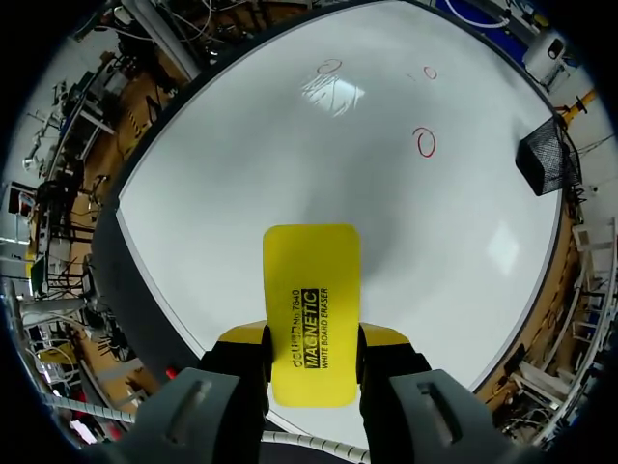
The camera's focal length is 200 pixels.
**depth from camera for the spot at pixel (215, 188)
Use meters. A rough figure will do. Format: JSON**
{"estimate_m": 0.20}

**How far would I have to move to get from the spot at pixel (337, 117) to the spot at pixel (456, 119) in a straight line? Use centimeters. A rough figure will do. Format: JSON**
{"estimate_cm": 16}

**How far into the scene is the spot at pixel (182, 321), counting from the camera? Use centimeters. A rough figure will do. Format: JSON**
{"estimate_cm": 19}

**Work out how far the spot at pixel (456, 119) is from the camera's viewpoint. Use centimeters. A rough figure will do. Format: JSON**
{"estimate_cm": 18}

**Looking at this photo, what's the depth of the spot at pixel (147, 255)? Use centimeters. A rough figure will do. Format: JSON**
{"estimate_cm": 20}

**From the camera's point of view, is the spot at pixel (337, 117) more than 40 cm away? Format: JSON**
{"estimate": false}

